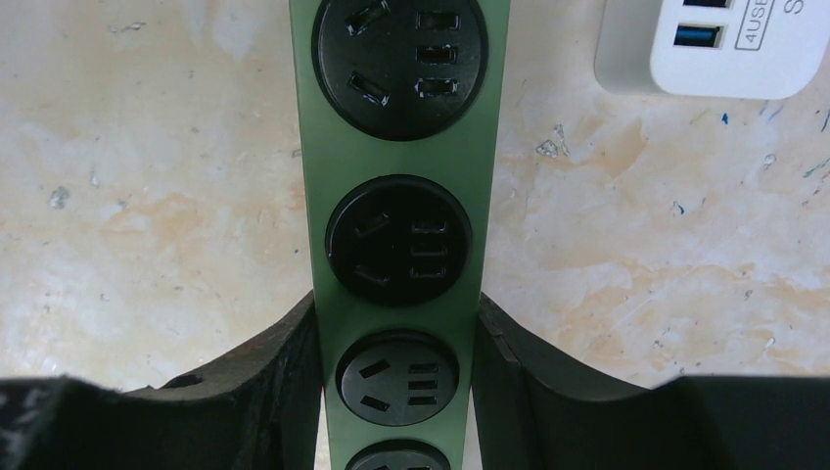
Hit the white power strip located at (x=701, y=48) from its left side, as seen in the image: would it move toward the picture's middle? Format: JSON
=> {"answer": "no"}
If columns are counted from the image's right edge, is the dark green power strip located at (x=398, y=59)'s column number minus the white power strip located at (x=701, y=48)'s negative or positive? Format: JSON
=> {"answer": "positive"}
